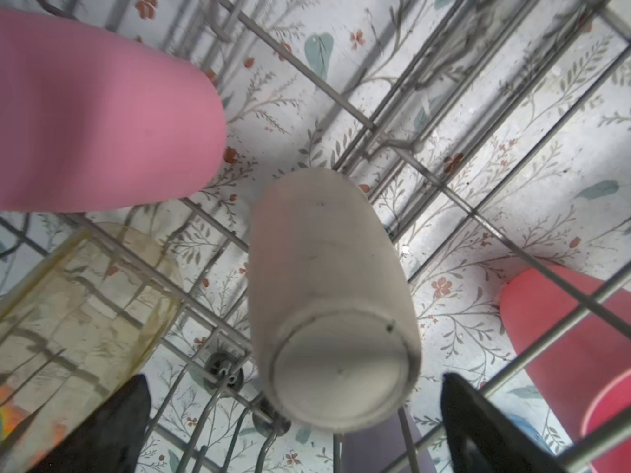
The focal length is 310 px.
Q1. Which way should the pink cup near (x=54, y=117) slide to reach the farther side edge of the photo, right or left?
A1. Right

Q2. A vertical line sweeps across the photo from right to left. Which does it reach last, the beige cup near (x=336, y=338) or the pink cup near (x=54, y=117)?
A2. The pink cup

